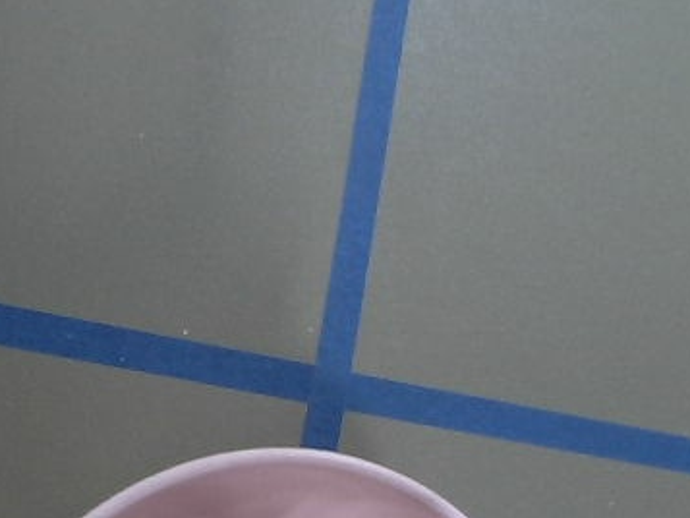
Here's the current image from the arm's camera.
Q1. Would point (64, 186) be more than 6 inches from the camera in this shot?
A1. Yep

Q2. How much distance separates the camera from point (105, 404) in inches?
A2. 8.5

Q3. Distance of point (462, 80) from the lens in inches?
A3. 9.9

Q4. How far do you reckon point (105, 404) is from point (679, 219) in inches?
A4. 6.7

Q5. How far apart, point to point, are point (414, 426) and point (687, 503) in inches?
A5. 3.3

